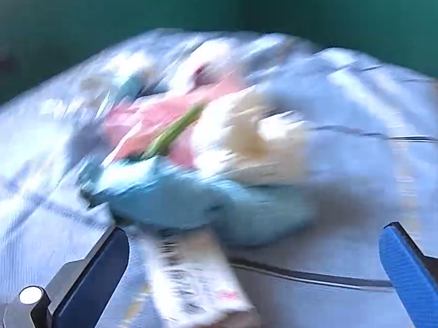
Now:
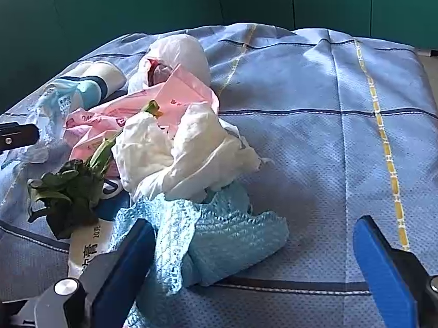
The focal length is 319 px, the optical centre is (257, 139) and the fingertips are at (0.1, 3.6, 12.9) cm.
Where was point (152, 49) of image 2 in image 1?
[199, 52]
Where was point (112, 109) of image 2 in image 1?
[161, 104]
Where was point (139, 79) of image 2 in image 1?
[184, 79]
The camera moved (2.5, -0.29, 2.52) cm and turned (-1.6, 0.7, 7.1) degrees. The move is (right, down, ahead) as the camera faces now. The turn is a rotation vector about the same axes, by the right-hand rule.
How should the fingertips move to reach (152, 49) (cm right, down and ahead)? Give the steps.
In image 1: (199, 52)
Lens distortion: too large to triangulate
Depth ≈ 29.5 cm
Right of the camera ≈ -10.3 cm
Down from the camera ≈ -8.9 cm
From the fingertips = (right, down, depth) - fingertips = (-10.3, -8.9, 29.5) - (0.1, 3.6, 12.9) = (-10.4, -12.5, 16.6) cm
Would the fingertips close on that exact spot? no
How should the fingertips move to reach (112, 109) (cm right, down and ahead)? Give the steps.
In image 1: (161, 104)
Lens distortion: too large to triangulate
Depth ≈ 23.9 cm
Right of the camera ≈ -11.8 cm
Down from the camera ≈ -2.4 cm
From the fingertips = (right, down, depth) - fingertips = (-11.8, -2.4, 23.9) - (0.1, 3.6, 12.9) = (-11.9, -6.0, 11.0) cm
Would the fingertips close on that exact spot? no
